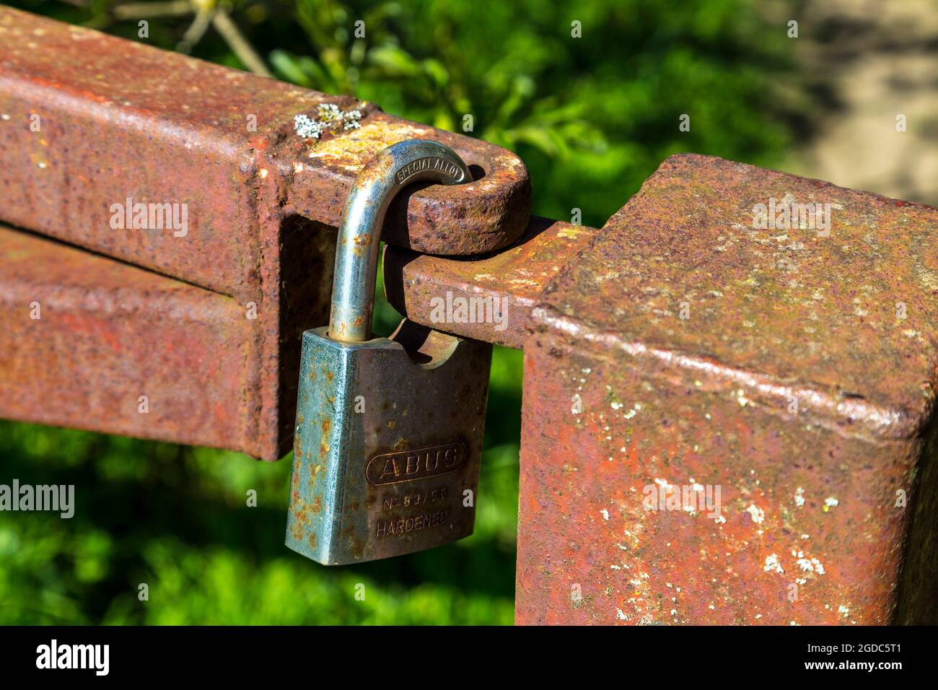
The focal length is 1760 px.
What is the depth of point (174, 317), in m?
0.422
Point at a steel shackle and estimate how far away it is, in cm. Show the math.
Location: (371, 224)
Edges: (328, 334), (421, 139)
Size in the image = √((421 − 328)² + (334 − 139)²) = 216 px
Physical size ≈ 4.5 cm
Distance = focal length × physical size / size in the image = 1760 × 4.5 / 216 = 36.7 cm
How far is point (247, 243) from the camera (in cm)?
40.2
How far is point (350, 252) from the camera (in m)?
0.365
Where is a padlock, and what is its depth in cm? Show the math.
Location: (384, 399)
Edges: (376, 556), (395, 143)
Size in the image = √((395 − 376)² + (556 − 143)²) = 413 px
Physical size ≈ 8.8 cm
Distance = focal length × physical size / size in the image = 1760 × 8.8 / 413 = 37.5 cm
